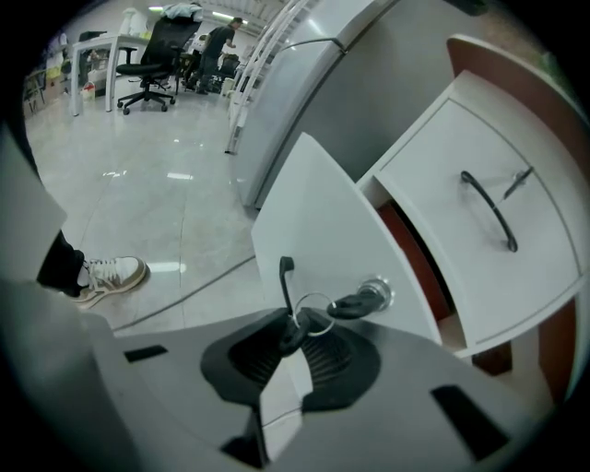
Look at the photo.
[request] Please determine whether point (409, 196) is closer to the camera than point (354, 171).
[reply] Yep
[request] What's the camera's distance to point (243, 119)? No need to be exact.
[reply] 27 inches
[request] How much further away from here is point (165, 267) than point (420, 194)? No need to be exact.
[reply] 8 inches
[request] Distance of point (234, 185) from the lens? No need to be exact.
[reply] 28 inches
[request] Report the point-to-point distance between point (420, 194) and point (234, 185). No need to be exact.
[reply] 30 inches
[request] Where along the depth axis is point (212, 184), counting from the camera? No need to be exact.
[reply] 25 inches
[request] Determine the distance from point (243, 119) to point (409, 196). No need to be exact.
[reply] 38 inches
